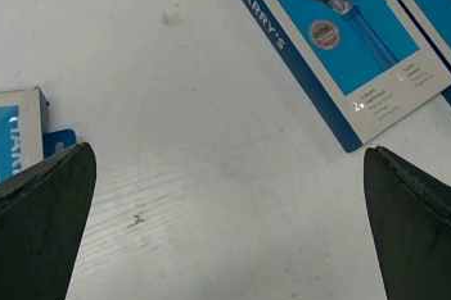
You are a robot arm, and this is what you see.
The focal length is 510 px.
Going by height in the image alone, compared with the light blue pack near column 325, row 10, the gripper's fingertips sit lower.
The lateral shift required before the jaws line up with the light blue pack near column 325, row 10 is 0.07 m to the right.
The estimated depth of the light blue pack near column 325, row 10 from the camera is 0.44 m.
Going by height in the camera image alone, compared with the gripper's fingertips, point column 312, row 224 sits lower.
